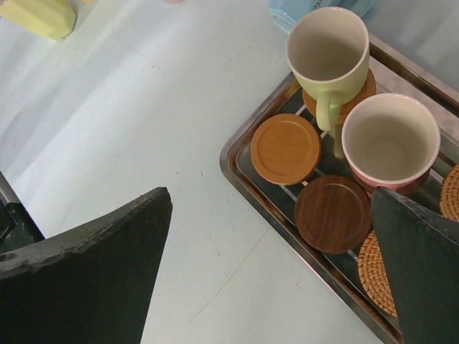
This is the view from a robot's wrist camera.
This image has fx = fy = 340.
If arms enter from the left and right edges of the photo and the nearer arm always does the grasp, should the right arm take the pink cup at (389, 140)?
yes
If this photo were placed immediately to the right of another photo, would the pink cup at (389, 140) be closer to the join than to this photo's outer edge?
no
